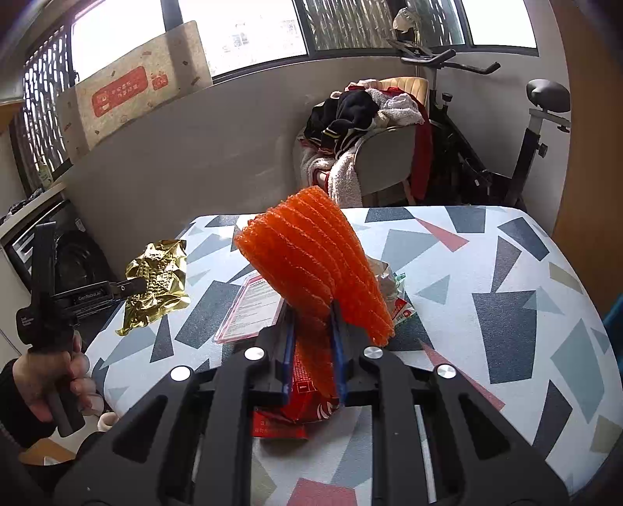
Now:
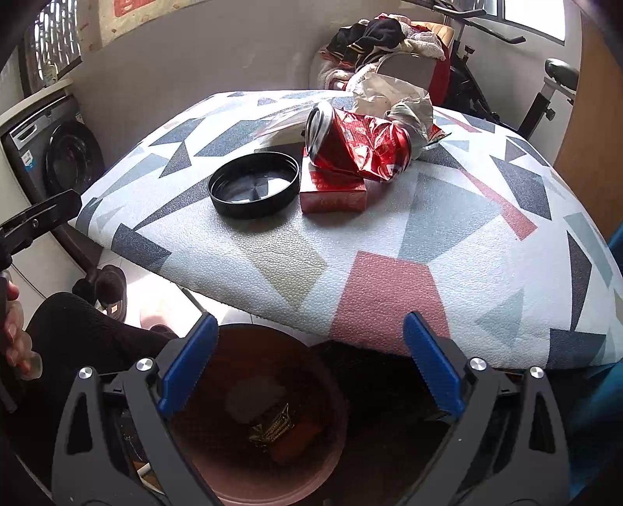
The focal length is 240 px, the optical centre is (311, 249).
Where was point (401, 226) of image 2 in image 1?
[339, 454]
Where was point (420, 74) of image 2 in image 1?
[400, 150]
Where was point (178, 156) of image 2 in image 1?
[161, 337]
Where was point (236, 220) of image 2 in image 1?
hidden
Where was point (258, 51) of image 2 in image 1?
[238, 148]
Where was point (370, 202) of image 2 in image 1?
[316, 430]
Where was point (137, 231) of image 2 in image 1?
hidden
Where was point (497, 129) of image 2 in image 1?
[487, 218]
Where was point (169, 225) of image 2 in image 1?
hidden
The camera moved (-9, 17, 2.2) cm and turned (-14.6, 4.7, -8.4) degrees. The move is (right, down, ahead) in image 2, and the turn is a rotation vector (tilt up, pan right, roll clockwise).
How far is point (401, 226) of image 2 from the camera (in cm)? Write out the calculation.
Same point in image 1: (339, 454)
Lens distortion: too large to triangulate
Estimated depth ≈ 19.1 cm
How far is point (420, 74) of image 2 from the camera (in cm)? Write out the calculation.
Same point in image 1: (400, 150)
Lens distortion: too large to triangulate
Estimated depth ≈ 69.1 cm
